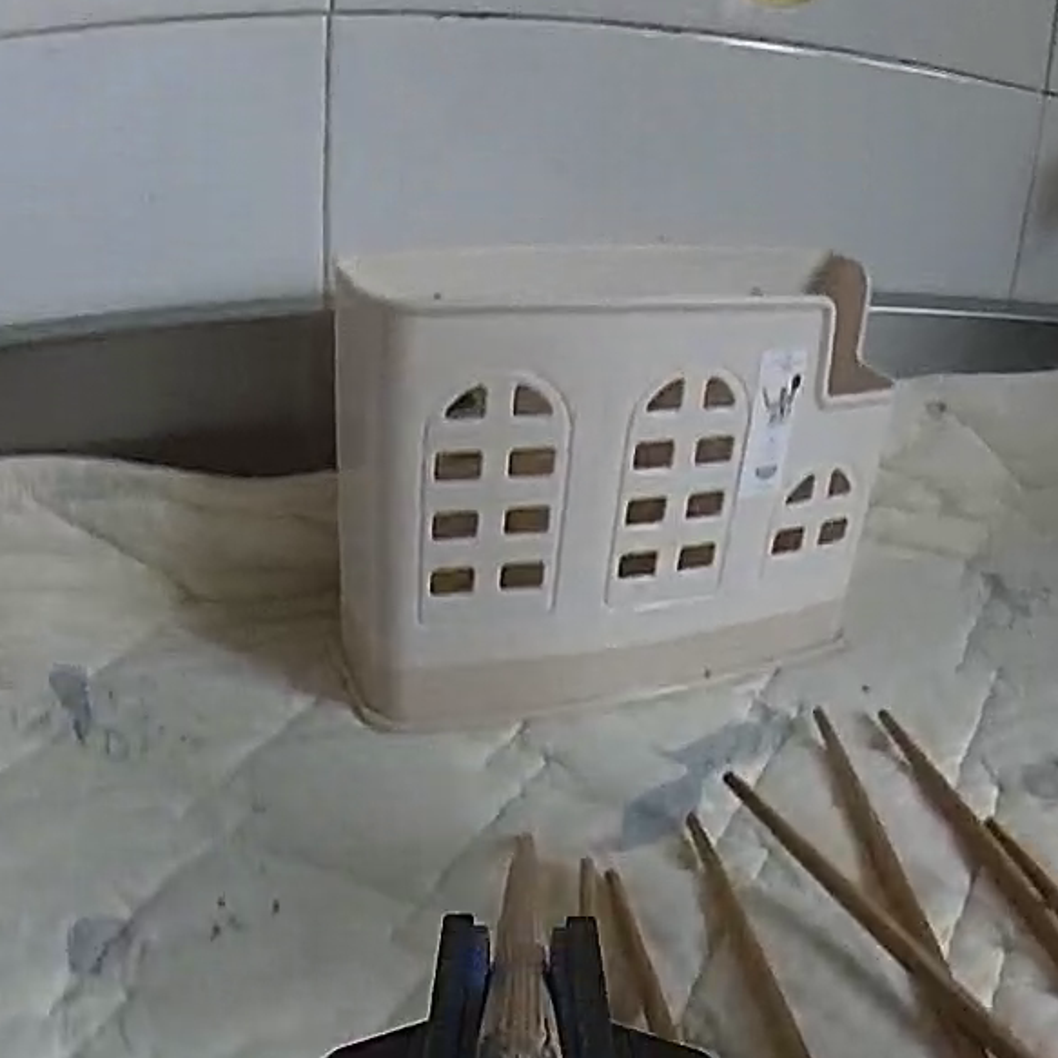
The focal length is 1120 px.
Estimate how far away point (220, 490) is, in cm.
37.6
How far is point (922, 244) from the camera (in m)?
0.469
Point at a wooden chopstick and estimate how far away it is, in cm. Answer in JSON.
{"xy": [861, 906], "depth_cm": 30.4}
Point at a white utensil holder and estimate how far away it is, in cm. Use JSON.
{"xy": [608, 463], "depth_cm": 33.6}
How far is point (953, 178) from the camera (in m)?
0.454
